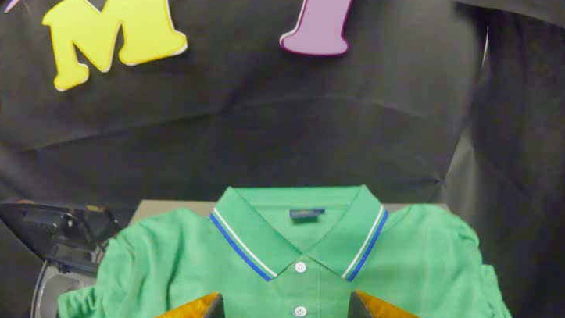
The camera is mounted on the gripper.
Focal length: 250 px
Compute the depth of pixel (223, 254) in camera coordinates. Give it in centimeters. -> About 18.1cm.
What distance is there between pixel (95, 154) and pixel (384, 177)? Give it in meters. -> approx 0.799m
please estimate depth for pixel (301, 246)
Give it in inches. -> Roughly 7.4in from the viewpoint.
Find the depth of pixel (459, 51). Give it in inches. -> About 15.4in from the camera.
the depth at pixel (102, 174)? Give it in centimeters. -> I'd say 61.3cm.
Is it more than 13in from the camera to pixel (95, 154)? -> yes
